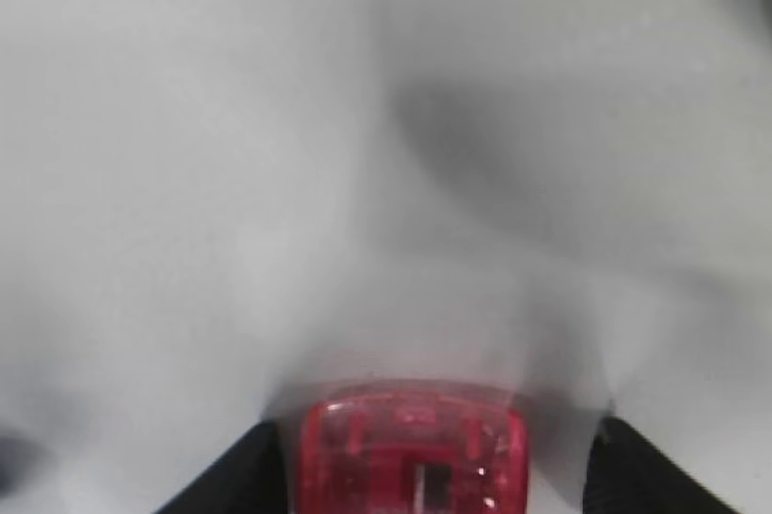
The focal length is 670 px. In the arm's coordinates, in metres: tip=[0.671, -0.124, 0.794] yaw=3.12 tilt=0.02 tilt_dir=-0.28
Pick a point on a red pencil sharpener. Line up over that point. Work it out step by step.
Red pencil sharpener: at (413, 472)
Where the gripper would land: (432, 439)
Gap right in the picture ≈ -0.002 m
Gap up in the picture ≈ 0.007 m, after correcting for the viewing angle (in raw pixels, the point is below the landing spot)
Picture right, in the arm's axes = (cos(yaw), sin(yaw)) = (cos(3.12), sin(3.12)) = (-1.000, 0.022)
Picture up, in the arm's axes = (-sin(yaw), cos(yaw)) = (-0.022, -1.000)
Move = gap right * picture right + gap up * picture up = -0.002 * (-1.000, 0.022) + 0.007 * (-0.022, -1.000) = (0.002, -0.007) m
Target = tip + move = (0.671, -0.124) + (0.002, -0.007) = (0.673, -0.131) m
Length of the move = sqrt(0.002^2 + (-0.007)^2) = 0.007 m
Lined up before moving (within 0.02 m)? 0.007 < 0.02, so yes
